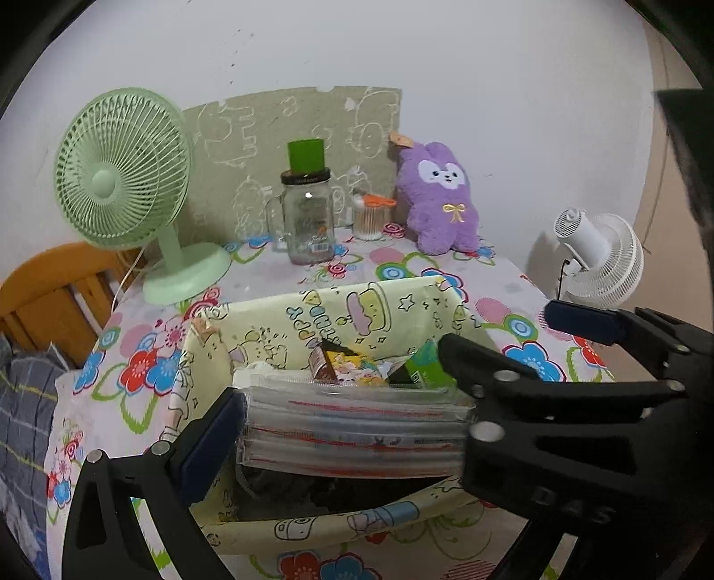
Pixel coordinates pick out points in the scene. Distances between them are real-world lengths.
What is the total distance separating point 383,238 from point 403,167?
136 mm

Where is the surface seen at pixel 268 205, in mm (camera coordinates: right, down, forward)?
(-171, -201, 467)

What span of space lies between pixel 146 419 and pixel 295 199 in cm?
33.3

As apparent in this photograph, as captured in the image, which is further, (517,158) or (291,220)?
(517,158)

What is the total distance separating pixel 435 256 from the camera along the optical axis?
43.9 centimetres

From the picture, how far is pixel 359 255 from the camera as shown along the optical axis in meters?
0.435

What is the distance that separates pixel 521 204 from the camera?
1.911ft

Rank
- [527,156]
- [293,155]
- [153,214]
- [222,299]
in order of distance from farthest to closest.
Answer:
[527,156], [222,299], [293,155], [153,214]

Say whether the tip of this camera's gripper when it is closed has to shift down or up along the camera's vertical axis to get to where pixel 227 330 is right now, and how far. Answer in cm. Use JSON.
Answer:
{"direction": "up", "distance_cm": 2.1}

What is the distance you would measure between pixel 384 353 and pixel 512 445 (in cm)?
19.1

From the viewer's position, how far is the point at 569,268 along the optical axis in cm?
54.0

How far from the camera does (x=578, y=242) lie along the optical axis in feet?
1.579

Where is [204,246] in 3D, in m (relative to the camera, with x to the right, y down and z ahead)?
(-0.285, -0.120, 0.436)

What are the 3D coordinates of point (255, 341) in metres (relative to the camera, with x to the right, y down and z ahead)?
(-0.080, 0.022, 0.199)

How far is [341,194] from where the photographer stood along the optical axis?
0.496 metres

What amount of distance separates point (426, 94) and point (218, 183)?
1.406 feet

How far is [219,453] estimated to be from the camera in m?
0.076

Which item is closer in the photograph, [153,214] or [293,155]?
[153,214]

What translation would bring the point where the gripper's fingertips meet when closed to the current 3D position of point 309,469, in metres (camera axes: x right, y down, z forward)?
(-0.020, 0.028, -0.035)

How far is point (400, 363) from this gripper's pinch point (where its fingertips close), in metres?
0.121

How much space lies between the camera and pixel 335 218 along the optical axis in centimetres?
52.4

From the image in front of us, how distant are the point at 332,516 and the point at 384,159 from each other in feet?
1.760

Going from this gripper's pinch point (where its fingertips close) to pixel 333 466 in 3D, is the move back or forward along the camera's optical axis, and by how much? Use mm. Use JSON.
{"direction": "back", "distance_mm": 34}

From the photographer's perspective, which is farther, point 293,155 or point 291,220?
point 291,220

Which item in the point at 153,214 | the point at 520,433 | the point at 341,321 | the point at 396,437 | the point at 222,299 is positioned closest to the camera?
the point at 520,433

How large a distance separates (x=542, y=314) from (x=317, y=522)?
374mm

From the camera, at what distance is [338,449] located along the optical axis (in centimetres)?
9.7
